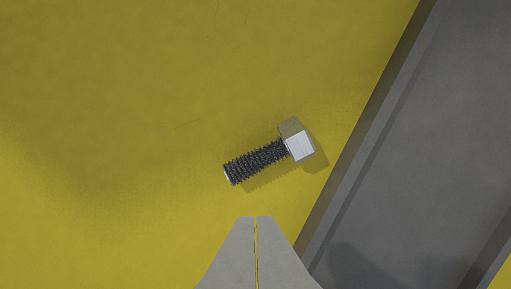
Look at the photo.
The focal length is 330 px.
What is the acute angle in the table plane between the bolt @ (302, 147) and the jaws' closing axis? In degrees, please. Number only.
26
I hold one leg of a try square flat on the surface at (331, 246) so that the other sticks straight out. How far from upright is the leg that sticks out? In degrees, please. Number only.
0
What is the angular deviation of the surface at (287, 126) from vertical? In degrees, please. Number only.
30
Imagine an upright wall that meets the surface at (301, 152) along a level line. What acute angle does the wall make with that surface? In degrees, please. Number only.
90
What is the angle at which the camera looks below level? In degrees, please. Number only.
75
